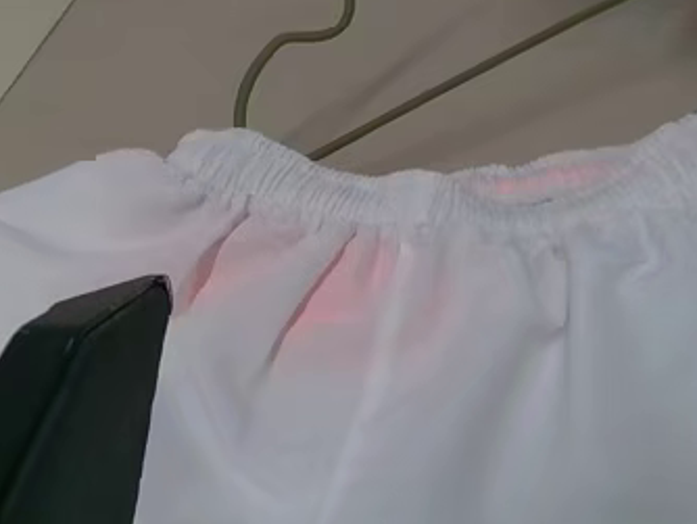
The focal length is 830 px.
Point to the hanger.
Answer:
[506, 59]

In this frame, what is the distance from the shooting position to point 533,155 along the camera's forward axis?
13.24 inches

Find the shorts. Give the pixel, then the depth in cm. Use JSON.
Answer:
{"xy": [487, 431], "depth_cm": 23.9}

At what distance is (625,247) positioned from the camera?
10.78 inches

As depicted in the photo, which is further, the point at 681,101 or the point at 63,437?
the point at 681,101

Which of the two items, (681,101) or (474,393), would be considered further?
(681,101)

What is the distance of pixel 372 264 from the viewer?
0.284 metres

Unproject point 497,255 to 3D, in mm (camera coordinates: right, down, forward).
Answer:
(49, -2, 278)

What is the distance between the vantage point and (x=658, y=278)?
10.38 inches

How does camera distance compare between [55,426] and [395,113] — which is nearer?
[55,426]

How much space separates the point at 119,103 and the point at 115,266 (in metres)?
0.147

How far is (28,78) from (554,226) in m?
0.306

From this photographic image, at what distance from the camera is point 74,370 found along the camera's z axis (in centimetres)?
7.6

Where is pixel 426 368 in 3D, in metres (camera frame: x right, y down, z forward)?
(0.024, 0.032, 0.255)

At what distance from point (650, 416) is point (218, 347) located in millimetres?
134

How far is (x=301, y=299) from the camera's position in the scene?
279 mm

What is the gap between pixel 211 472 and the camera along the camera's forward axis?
0.242 meters

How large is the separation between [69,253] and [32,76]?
192 mm

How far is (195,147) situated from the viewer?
32.8 centimetres
